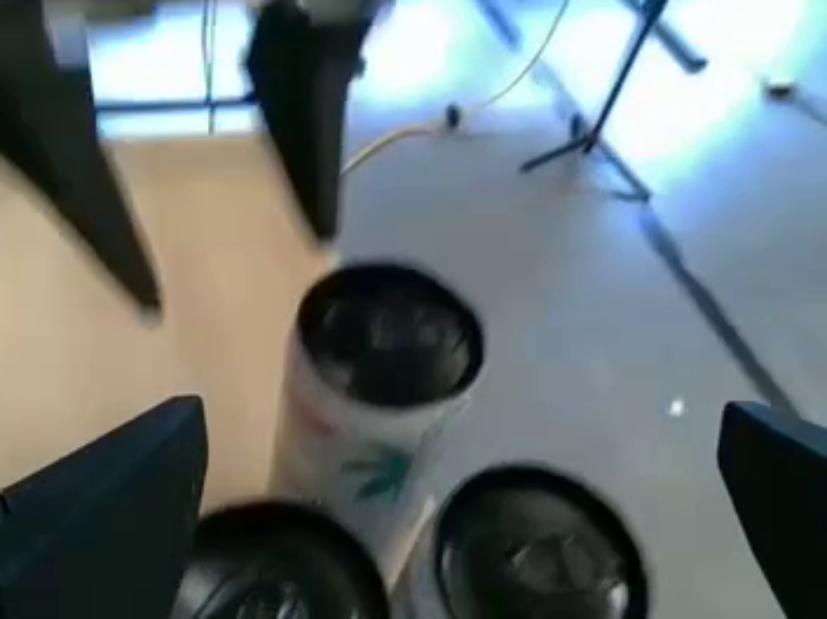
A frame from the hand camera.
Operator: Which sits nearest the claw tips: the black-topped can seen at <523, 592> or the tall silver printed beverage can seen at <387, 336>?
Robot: The black-topped can
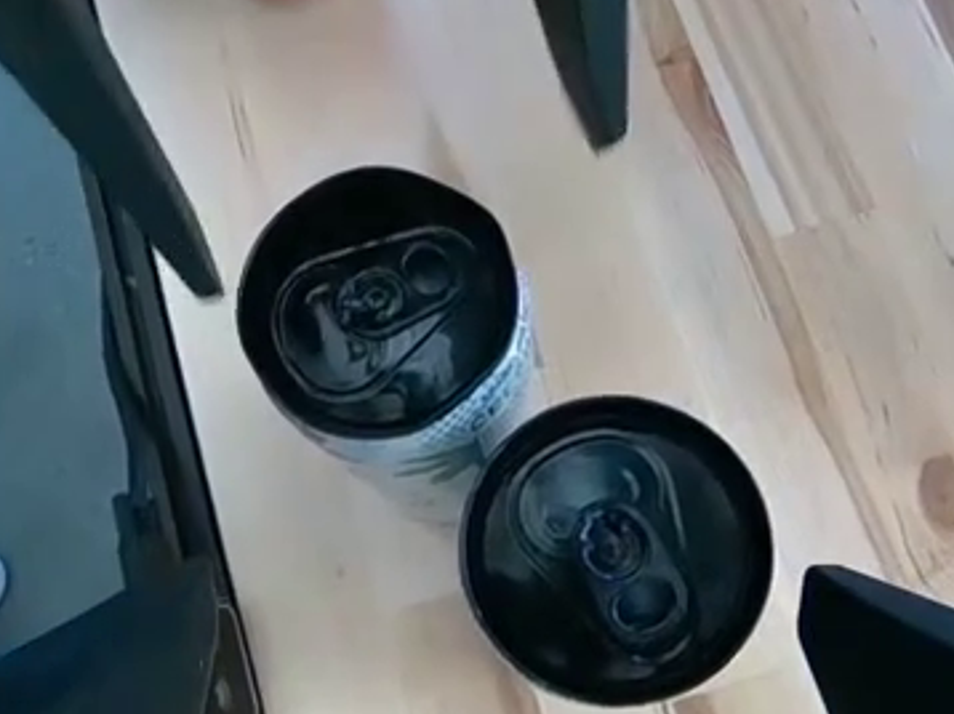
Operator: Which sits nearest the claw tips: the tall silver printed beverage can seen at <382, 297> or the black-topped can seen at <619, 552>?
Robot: The black-topped can
